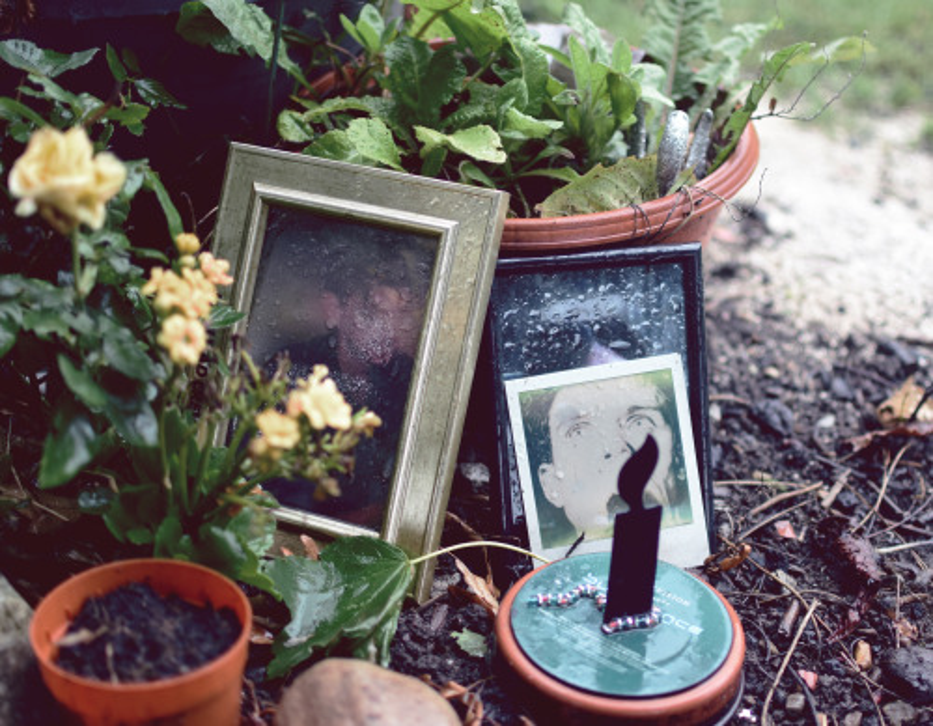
Give me the longest visible dimension of the black candle.
Around 0.091 m.

The dark photograph in frame near <364, 323> — how long is it?
Around 0.232 m.

How far should the jaws open to grab the black candle?
Around 0.020 m.

What's the minimum gripper opening that fits around the dark photograph in frame near <364, 323>?
Around 0.139 m.

Any idea how wide the pot filled with soil is?
Around 0.090 m.

